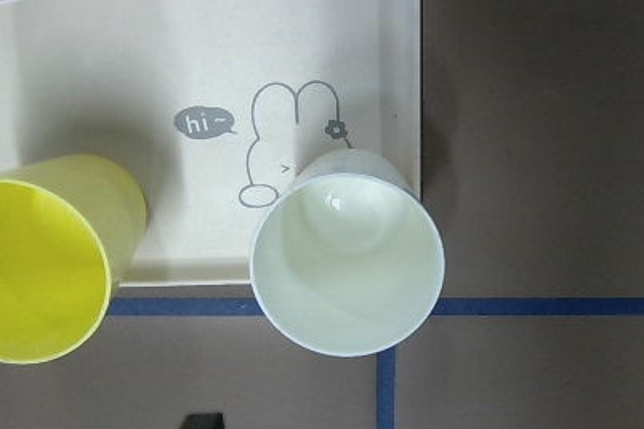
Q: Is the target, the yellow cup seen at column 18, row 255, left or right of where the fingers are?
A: It's left for the yellow cup seen at column 18, row 255.
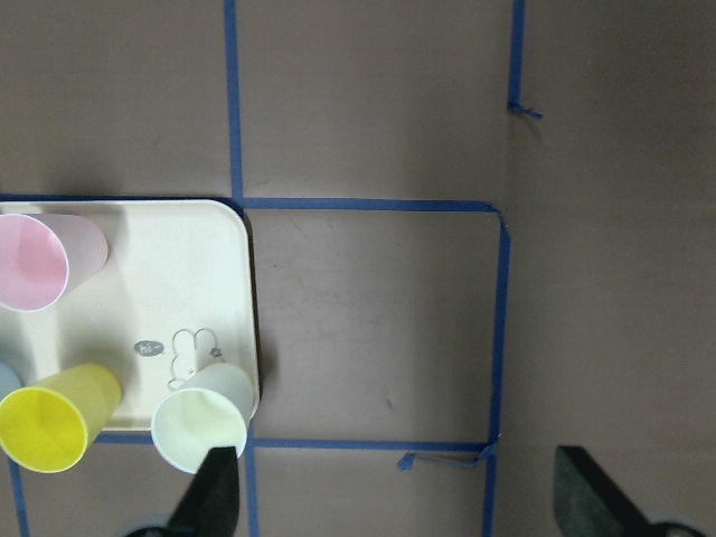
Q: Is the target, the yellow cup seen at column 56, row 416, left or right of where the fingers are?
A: It's left for the yellow cup seen at column 56, row 416.
